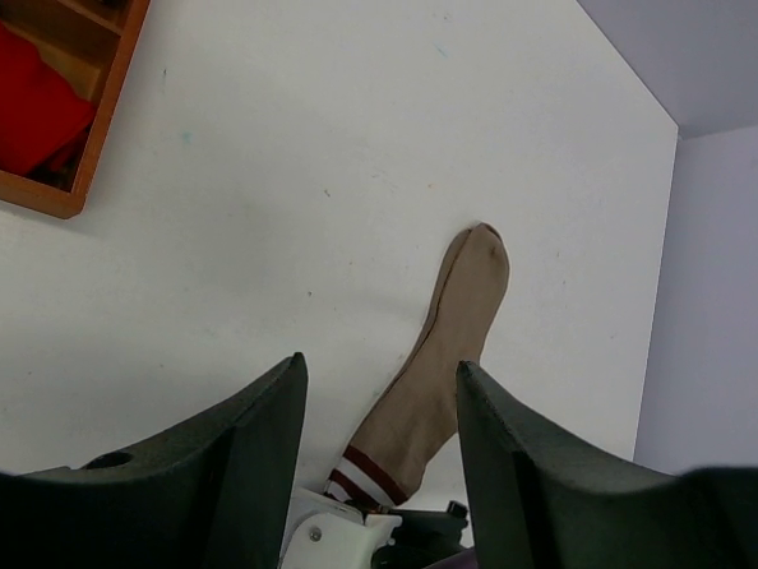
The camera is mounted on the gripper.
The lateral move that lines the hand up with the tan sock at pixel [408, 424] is 1.2 cm to the right.
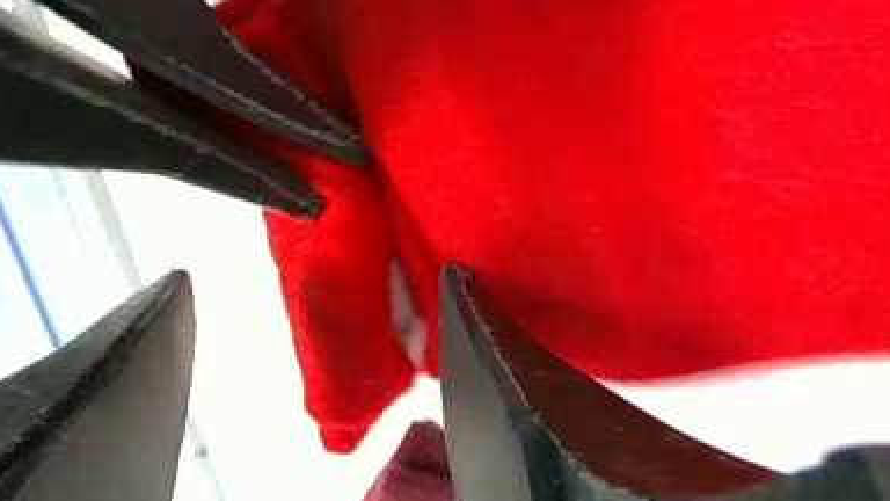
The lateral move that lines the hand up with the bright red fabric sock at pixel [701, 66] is 4.9 cm to the right.
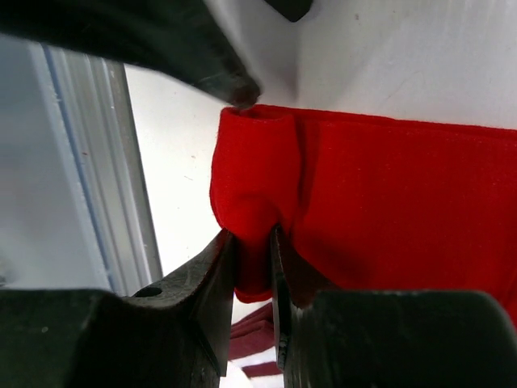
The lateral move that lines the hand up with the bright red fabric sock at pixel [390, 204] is 5.2 cm to the right.
